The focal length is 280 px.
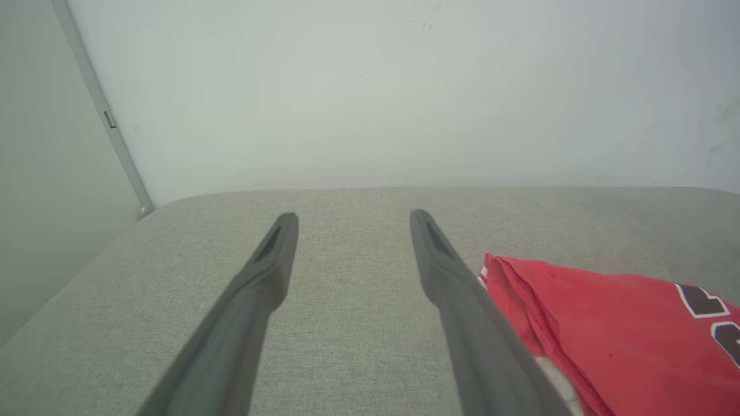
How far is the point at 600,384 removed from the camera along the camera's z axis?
177 mm

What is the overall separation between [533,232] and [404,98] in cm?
35.8

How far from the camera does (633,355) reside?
18.9cm

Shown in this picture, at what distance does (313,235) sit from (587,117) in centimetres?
62.9

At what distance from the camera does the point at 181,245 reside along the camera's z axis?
0.364 metres

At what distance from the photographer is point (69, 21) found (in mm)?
483

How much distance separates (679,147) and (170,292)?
40.29 inches

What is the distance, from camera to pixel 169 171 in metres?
0.671

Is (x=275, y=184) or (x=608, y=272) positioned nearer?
(x=608, y=272)

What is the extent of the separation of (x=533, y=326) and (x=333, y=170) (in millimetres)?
519

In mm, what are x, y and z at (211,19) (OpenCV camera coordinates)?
(-290, -330, 511)

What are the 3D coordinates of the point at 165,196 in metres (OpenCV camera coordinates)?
(-0.512, -0.007, 0.707)

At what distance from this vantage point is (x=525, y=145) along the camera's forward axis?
0.630 m

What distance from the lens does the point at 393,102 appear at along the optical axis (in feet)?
1.922

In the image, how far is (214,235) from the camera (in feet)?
1.245

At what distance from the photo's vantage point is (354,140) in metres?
0.626

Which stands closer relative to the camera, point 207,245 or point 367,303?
point 367,303

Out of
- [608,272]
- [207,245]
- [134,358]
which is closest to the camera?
[134,358]

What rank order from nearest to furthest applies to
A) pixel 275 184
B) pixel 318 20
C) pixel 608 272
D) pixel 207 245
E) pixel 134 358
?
pixel 134 358
pixel 608 272
pixel 207 245
pixel 318 20
pixel 275 184

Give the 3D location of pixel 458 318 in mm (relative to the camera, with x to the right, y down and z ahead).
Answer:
(21, 29, 68)

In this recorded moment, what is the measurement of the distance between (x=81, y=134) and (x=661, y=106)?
119.3 cm

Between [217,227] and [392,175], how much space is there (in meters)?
0.391

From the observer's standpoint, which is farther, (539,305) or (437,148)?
(437,148)
